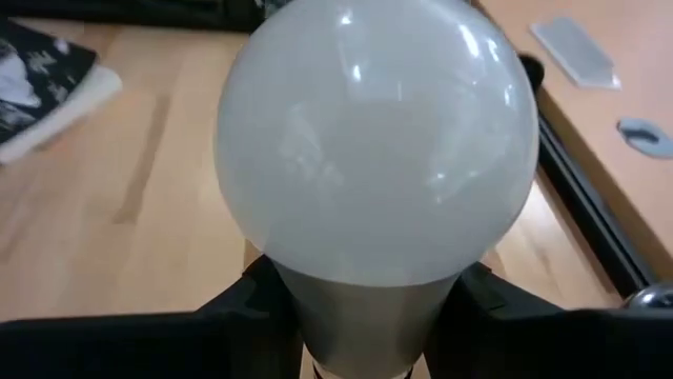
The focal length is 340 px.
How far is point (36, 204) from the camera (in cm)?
28.0
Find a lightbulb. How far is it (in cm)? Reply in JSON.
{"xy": [375, 142], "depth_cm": 5.0}
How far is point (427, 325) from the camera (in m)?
0.078
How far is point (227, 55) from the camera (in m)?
0.442
